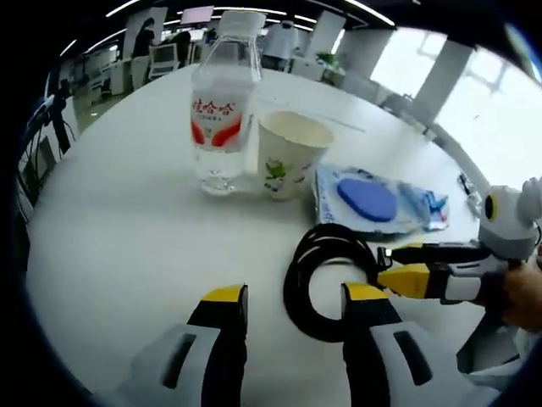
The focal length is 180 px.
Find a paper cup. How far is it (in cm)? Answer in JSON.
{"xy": [289, 153], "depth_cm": 14.9}
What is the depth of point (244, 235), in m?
0.167
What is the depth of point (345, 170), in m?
0.267
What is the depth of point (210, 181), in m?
0.168
